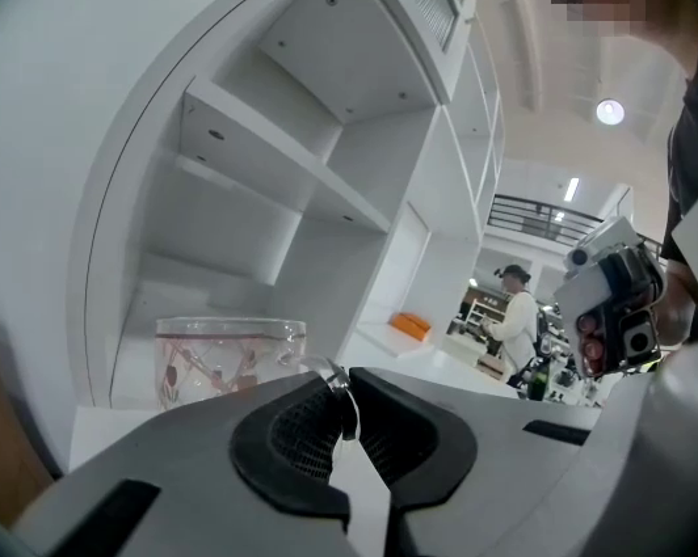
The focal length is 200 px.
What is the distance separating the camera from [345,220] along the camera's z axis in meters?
0.29

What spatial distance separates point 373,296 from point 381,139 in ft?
1.79

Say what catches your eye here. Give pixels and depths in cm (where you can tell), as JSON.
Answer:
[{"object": "cup", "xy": [230, 358]}, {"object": "empty shelf boards", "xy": [272, 159], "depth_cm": 15.2}]

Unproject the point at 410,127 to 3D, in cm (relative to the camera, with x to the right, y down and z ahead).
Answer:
(10.4, -25.2, 27.7)

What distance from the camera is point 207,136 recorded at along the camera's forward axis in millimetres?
134

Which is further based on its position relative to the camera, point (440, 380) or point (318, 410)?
point (440, 380)

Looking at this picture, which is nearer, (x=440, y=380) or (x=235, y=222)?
(x=235, y=222)

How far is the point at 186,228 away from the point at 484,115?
884 mm

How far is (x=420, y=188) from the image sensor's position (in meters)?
0.58

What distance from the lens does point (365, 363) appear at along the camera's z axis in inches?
16.69

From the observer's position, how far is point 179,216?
265 mm

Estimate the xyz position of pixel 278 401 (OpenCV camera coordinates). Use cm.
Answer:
(-2.8, 5.0, 7.0)

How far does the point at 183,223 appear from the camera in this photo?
0.27 metres

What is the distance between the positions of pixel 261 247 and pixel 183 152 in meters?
0.23

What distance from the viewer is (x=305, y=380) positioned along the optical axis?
92 millimetres

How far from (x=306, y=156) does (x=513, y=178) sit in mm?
5180

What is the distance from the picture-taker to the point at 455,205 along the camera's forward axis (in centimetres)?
58.3

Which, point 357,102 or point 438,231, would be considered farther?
point 438,231
